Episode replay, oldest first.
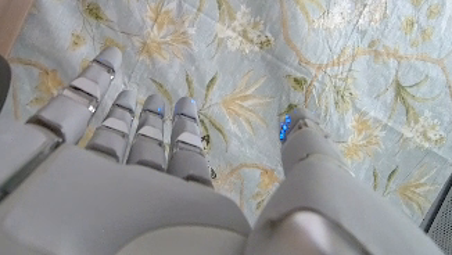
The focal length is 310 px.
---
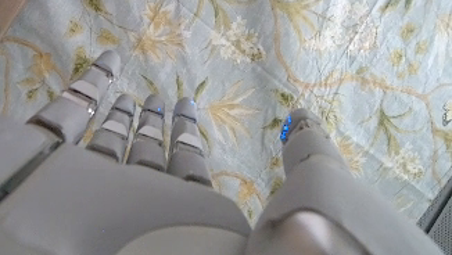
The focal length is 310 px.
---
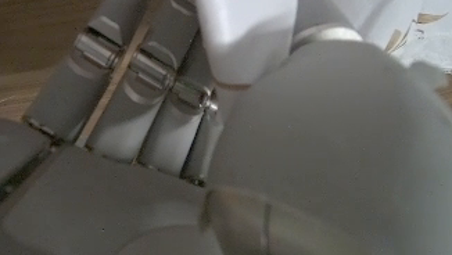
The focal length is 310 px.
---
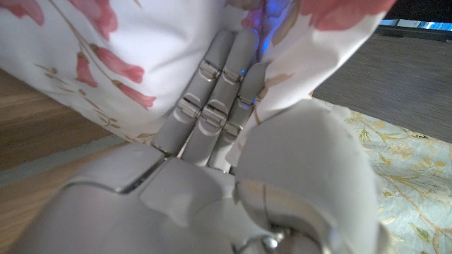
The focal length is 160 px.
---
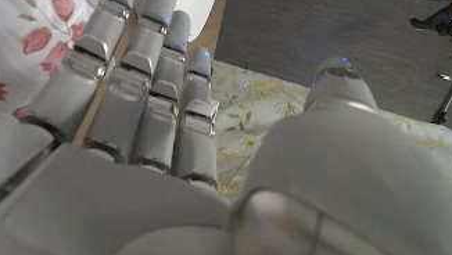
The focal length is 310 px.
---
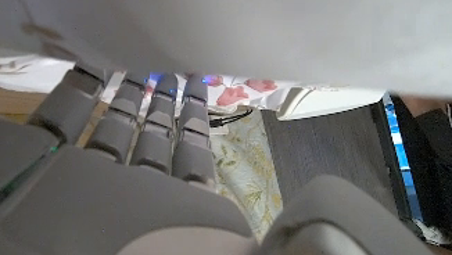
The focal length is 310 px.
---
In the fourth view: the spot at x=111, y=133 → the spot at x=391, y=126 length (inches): 39.3
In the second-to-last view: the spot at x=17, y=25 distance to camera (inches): 6.9
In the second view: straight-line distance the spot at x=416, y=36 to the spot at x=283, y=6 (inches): 11.0
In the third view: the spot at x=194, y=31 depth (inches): 4.1
